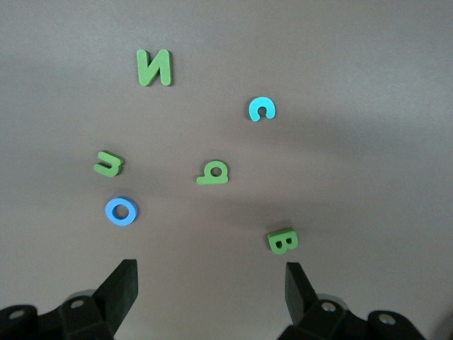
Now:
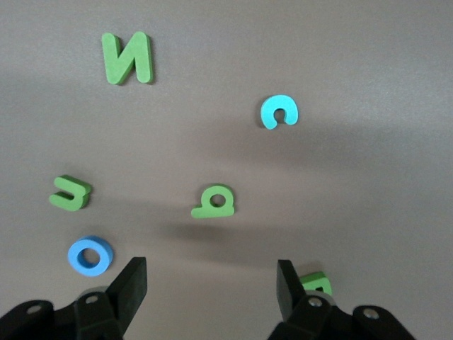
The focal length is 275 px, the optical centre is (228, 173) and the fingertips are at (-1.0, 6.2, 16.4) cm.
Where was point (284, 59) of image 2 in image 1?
[266, 71]
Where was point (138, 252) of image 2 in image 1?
[156, 209]
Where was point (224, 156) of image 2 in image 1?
[221, 139]
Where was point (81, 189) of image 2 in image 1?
[117, 161]
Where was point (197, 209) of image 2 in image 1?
[201, 178]
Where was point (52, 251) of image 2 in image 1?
[93, 207]
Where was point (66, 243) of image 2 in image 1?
[104, 200]
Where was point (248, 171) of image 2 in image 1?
[238, 151]
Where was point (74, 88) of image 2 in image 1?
[114, 87]
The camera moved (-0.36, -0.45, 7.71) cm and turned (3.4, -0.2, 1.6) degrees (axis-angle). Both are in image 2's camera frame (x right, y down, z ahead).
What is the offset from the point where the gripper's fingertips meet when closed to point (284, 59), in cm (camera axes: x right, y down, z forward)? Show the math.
Same point in image 1: (266, 71)
Lens distortion: small
Without the rotation = (266, 71) rotated by (-3.4, 0.2, -1.6) degrees = (264, 88)
Disparity in y = 88 - 59 = 29 px
Pixels from centre = 88 - 173 = -85 px
Depth = (focal length × move down - pixels from centre × move ahead) / disparity = (275 × (-0.45) - (-85) × 7.71) / 29 = (-123.75 - (-655.35)) / 29 = 531.6 / 29 = 18.3 cm
Right of the camera = (x - centre x) × depth / focal length = (284 - 228) × 18.3 / 275 = 3.7 cm
Down from the camera = (y - centre y) × depth / focal length = (59 - 173) × 18.3 / 275 = -7.6 cm
From the fingertips = (right, down, depth) - fingertips = (3.7, -7.6, 18.3) - (-1.0, 6.2, 16.4) = (4.7, -13.8, 1.9) cm
If I closed now, would that point be between the fingertips? no
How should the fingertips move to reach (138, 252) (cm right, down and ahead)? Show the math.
Same point in image 1: (156, 209)
Lens distortion: small
Without the rotation = (156, 209) rotated by (-3.4, 0.2, -1.6) degrees = (158, 228)
Disparity in y = 228 - 252 = -24 px
Pixels from centre = 228 - 173 = 55 px
Depth = (focal length × move down - pixels from centre × move ahead) / disparity = (275 × (-0.45) - 55 × 7.71) / (-24) = (-123.75 - 424.05) / (-24) = -547.8 / (-24) = 22.8 cm
Right of the camera = (x - centre x) × depth / focal length = (138 - 228) × 22.8 / 275 = -7.5 cm
Down from the camera = (y - centre y) × depth / focal length = (252 - 173) × 22.8 / 275 = 6.5 cm
From the fingertips = (right, down, depth) - fingertips = (-7.5, 6.5, 22.8) - (-1.0, 6.2, 16.4) = (-6.5, 0.3, 6.4) cm
If I closed now, would that point be between the fingertips? no
